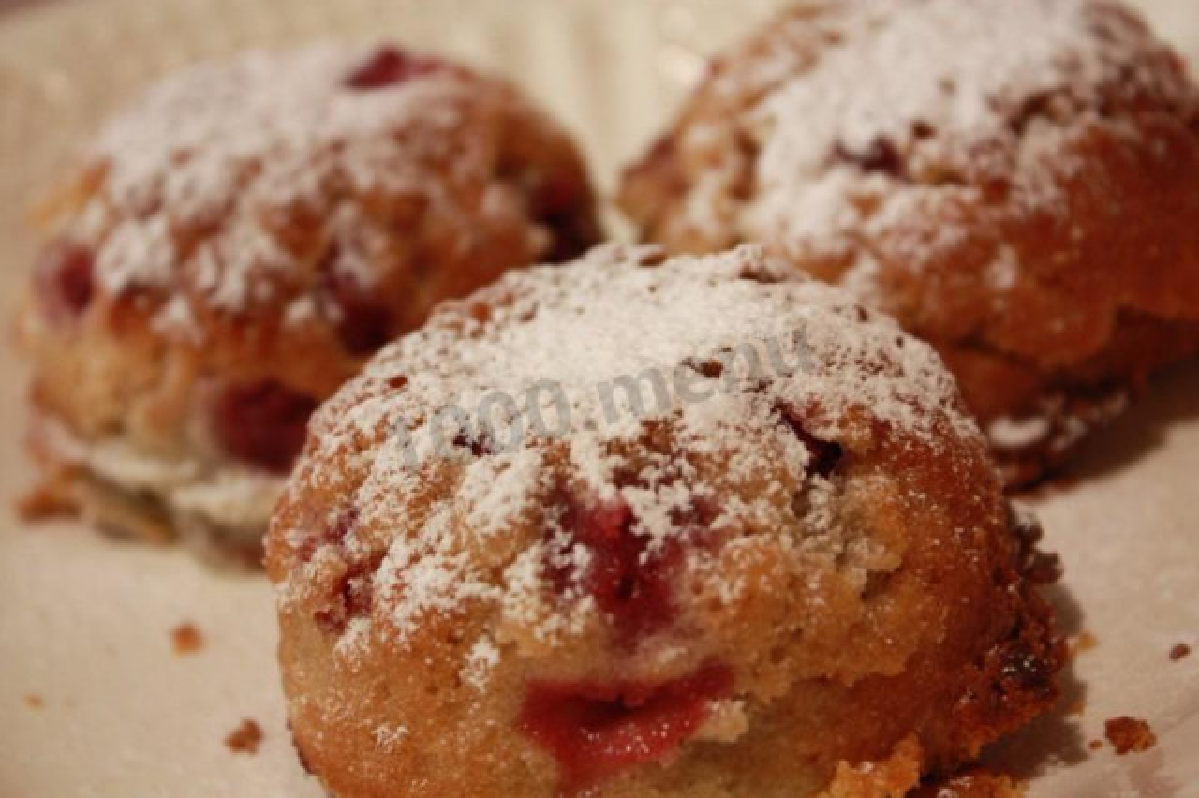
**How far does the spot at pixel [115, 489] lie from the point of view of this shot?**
9.7 inches.

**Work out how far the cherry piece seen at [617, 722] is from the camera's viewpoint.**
6.9 inches.

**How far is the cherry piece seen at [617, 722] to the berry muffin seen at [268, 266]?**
3.3 inches.

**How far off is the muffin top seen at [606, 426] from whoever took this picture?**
7.1 inches.

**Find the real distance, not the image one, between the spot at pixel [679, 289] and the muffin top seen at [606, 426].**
0.9 inches.

